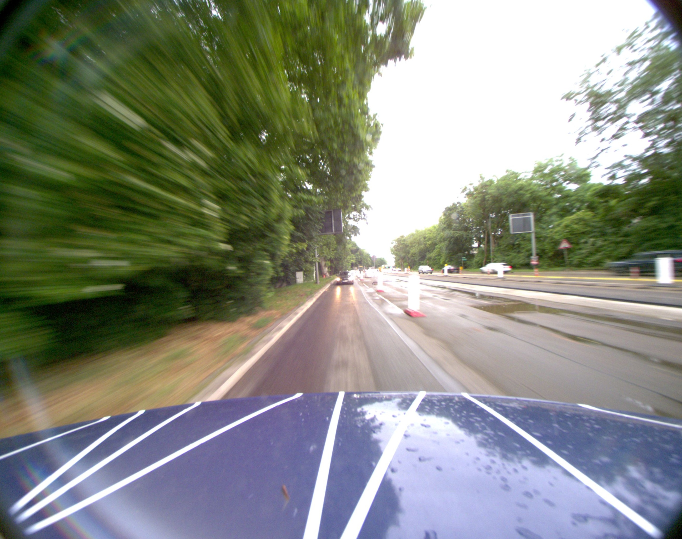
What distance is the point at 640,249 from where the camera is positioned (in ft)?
67.4

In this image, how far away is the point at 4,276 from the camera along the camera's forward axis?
2367 millimetres

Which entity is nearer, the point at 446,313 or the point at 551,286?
the point at 446,313

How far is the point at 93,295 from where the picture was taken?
274 centimetres

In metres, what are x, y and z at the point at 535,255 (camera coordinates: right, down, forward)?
(24.15, -2.14, 29.94)

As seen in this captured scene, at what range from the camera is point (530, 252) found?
104 feet

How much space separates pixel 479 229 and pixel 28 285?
180 feet

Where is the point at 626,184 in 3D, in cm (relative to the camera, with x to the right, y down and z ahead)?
(2435, -752, 2056)

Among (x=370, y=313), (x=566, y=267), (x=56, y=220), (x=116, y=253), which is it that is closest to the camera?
(x=56, y=220)

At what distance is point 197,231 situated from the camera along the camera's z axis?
11.8 ft

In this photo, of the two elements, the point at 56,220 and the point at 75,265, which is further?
the point at 75,265

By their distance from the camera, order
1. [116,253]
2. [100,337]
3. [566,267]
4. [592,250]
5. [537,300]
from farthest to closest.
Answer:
[566,267] → [592,250] → [537,300] → [100,337] → [116,253]

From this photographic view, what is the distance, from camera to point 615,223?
78.3 feet

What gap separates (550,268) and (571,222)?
5.48 meters

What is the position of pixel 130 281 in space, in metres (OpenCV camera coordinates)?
(-2.53, 0.11, 2.85)

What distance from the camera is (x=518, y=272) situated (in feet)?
106

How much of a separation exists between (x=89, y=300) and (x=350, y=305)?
9.06 m

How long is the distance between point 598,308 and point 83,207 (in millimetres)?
12850

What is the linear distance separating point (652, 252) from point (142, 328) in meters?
32.4

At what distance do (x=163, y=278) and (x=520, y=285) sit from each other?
18266mm

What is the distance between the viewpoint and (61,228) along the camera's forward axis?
2.39m

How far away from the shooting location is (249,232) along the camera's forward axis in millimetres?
5396
